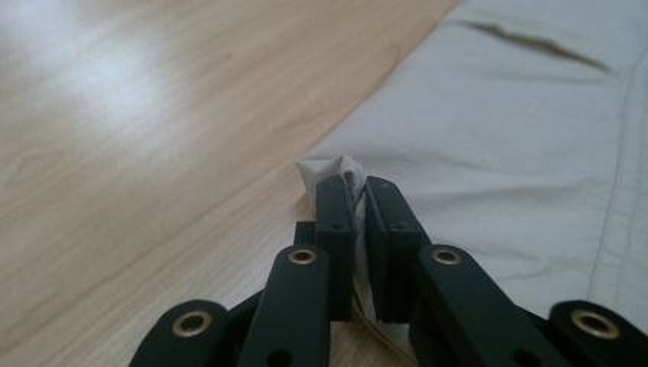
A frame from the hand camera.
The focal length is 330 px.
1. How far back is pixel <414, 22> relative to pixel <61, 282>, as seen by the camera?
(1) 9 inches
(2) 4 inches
(2)
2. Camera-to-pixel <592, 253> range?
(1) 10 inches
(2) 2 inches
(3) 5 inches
(3)
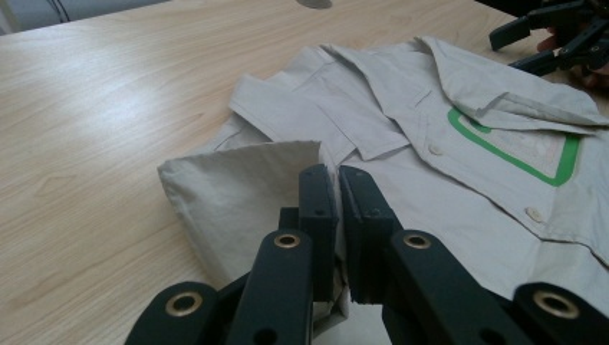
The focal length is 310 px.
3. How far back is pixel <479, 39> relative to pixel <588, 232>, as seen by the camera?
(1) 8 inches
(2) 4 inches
(1)
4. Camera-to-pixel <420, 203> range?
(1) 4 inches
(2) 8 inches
(2)
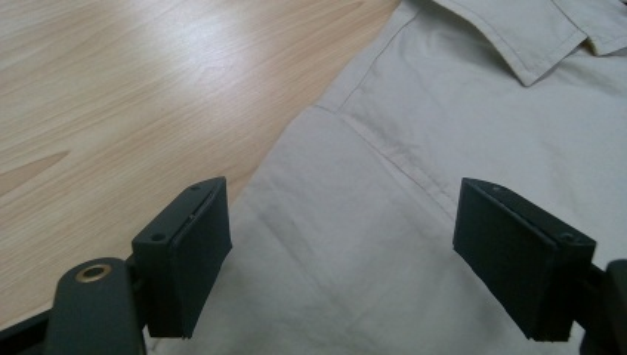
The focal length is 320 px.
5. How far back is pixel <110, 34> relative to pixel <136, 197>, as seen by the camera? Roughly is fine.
2 inches
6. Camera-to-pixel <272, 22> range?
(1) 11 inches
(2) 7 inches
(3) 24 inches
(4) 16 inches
(2)
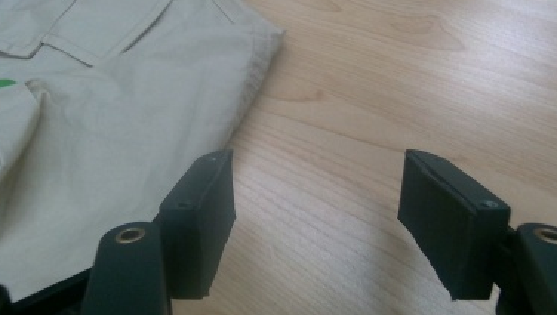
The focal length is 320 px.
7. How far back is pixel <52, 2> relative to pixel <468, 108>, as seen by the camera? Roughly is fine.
2 inches
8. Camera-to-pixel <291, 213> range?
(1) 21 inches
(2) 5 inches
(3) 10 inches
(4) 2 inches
(2)
